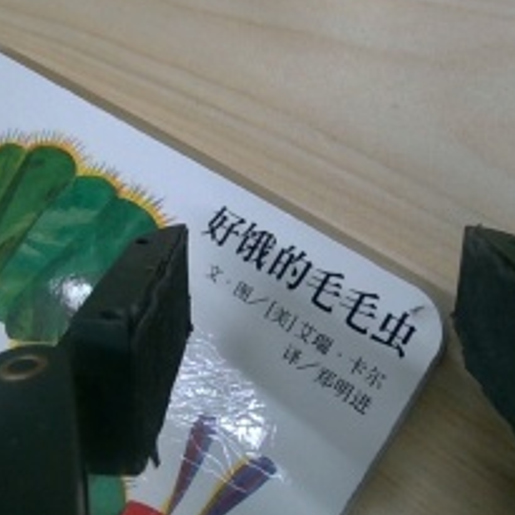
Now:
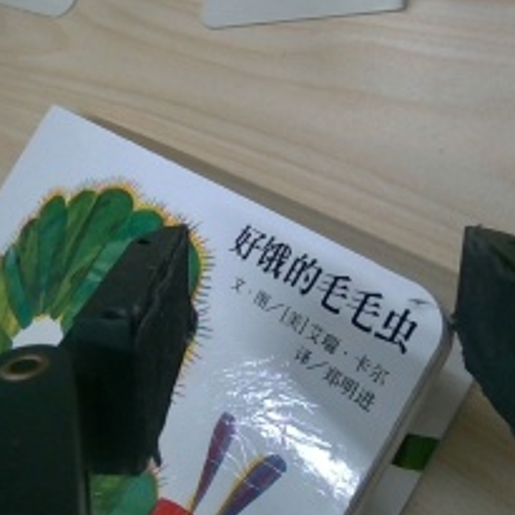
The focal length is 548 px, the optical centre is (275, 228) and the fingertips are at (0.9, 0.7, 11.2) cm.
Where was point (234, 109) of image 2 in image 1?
[163, 45]
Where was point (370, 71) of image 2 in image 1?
[320, 9]
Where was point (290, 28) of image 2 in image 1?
out of view
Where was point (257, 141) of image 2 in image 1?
[186, 84]
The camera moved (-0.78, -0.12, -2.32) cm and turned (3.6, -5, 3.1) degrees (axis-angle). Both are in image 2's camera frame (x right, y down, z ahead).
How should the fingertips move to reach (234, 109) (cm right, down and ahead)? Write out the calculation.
Same point in image 1: (163, 45)
Lens distortion: small
Corrected for the turn = (163, 45) rotated by (-3.6, 5, -3.1) degrees = (205, 90)
Parallax in x = 205 - 234 = -29 px
Pixels from centre = 205 - 275 = -70 px
Depth = (focal length * move right - pixels from centre * move ahead) / parallax = (548 * (-0.78) - (-70) * (-2.32)) / (-29) = (-427.44 - 162.4) / (-29) = -589.84 / (-29) = 20.3 cm
Right of the camera = (x - centre x) * depth / focal length = (234 - 275) * 20.3 / 548 = -1.5 cm
Down from the camera = (y - centre y) * depth / focal length = (109 - 228) * 20.3 / 548 = -4.4 cm
From the fingertips = (right, down, depth) - fingertips = (-1.5, -4.4, 20.3) - (0.9, 0.7, 11.2) = (-2.4, -5.1, 9.1) cm
Is that point where the fingertips would close? no
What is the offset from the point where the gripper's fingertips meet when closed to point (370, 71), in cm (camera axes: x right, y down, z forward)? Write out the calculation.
Same point in image 1: (320, 9)
Lens distortion: small
Corrected for the turn = (320, 9) rotated by (-3.6, 5, -3.1) degrees = (356, 43)
Parallax in y = 43 - 71 = -28 px
Pixels from centre = 43 - 228 = -185 px
Depth = (focal length * move down - pixels from centre * move ahead) / parallax = (548 * (-0.12) - (-185) * (-2.32)) / (-28) = (-65.76 - 429.2) / (-28) = -494.96 / (-28) = 17.7 cm
Right of the camera = (x - centre x) * depth / focal length = (370 - 275) * 17.7 / 548 = 3.1 cm
Down from the camera = (y - centre y) * depth / focal length = (71 - 228) * 17.7 / 548 = -5.1 cm
From the fingertips = (right, down, depth) - fingertips = (3.1, -5.1, 17.7) - (0.9, 0.7, 11.2) = (2.2, -5.8, 6.5) cm
Is that point where the fingertips would close? no
